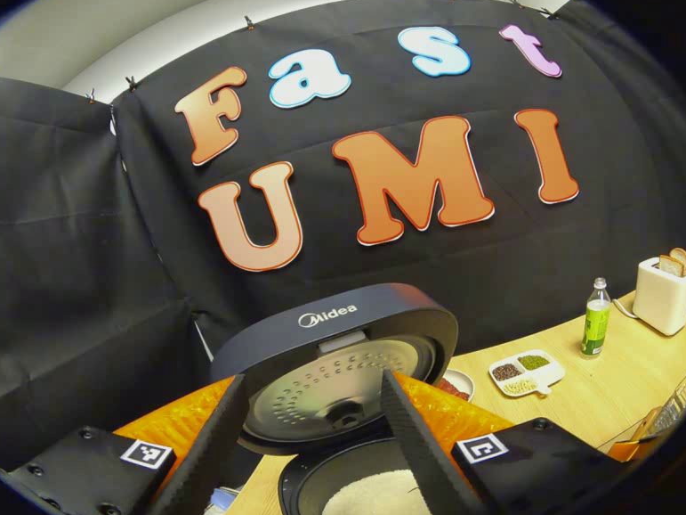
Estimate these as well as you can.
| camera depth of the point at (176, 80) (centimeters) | 74.8 |
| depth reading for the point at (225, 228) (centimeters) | 82.6 |
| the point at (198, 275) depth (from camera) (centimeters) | 89.7 |
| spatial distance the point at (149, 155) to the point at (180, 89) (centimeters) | 31.3 |
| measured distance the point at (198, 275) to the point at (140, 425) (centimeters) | 93.0 |
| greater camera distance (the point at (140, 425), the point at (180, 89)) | point at (180, 89) |
